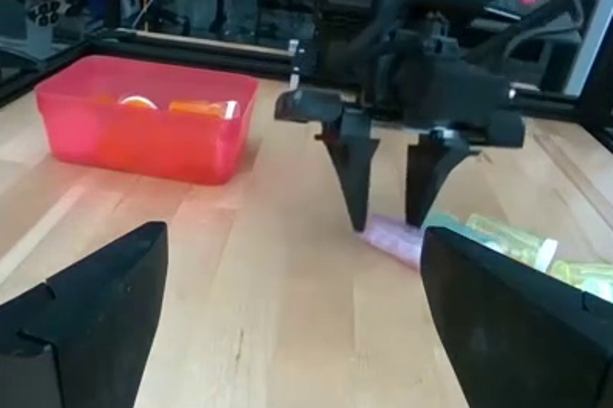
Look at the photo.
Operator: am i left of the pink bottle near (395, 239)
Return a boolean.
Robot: True
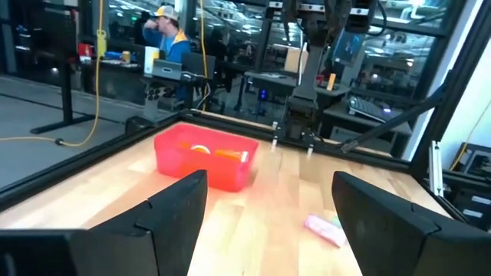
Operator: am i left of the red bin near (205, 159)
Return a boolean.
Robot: False
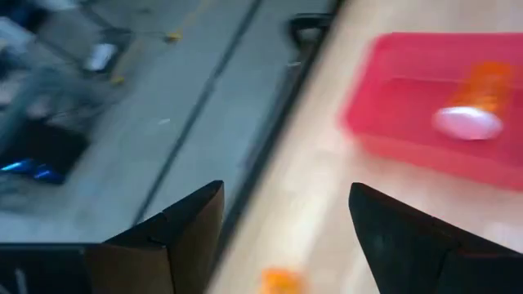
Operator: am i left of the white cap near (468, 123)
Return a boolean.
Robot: True
